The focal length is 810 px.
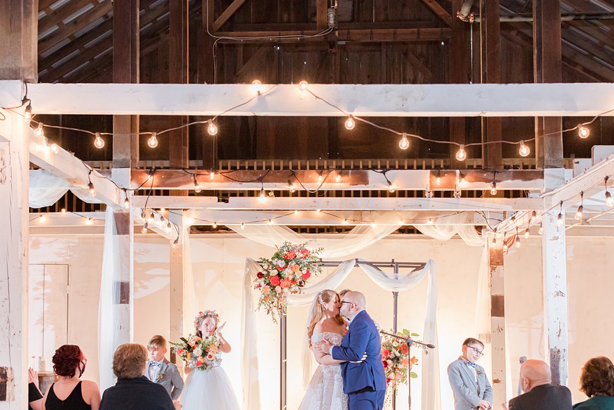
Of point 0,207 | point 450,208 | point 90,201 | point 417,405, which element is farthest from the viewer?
point 417,405

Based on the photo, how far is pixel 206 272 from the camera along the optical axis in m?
13.4

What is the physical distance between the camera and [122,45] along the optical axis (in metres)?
8.54

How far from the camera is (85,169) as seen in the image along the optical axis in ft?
23.9

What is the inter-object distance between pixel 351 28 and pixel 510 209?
6190 millimetres

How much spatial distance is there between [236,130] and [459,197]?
5503 millimetres

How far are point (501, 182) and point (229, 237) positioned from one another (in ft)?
18.2

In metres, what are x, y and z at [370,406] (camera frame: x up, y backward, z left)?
(-2.15, -8.50, -0.68)

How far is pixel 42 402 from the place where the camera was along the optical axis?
6432 mm

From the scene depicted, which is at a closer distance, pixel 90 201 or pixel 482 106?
pixel 482 106

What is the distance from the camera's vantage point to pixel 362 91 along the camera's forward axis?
19.7 ft

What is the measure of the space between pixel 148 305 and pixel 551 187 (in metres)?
7.53

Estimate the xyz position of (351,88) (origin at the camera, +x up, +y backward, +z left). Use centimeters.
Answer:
(87, -602, -33)

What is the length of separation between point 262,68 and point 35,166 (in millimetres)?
5746

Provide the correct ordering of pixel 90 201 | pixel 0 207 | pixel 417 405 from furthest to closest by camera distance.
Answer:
pixel 417 405 → pixel 90 201 → pixel 0 207

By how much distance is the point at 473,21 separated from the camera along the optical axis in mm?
13443

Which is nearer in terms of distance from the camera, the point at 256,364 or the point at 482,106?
the point at 482,106

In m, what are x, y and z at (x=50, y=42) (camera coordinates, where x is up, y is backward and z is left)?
(2.58, -13.22, 4.09)

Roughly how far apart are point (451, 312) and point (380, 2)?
5723 millimetres

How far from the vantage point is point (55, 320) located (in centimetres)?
1358

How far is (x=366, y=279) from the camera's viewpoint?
13199 mm

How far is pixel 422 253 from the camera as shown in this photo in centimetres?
1324

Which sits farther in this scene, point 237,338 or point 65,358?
point 237,338
